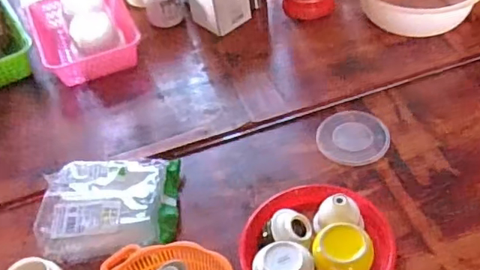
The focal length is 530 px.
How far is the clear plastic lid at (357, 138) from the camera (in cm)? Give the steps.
Endpoints: (315, 138), (390, 138)
Real span ≈ 15.2 cm
Apparent span = 390 - 315 = 75 px
Depth = focal length × real span / apparent span = 530 × 15.2 / 75 = 107.4 cm
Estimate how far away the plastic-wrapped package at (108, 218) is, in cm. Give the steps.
Endpoints: (37, 213), (180, 213)
Real span ≈ 25.3 cm
Apparent span = 180 - 37 = 143 px
Depth = focal length × real span / apparent span = 530 × 25.3 / 143 = 93.8 cm
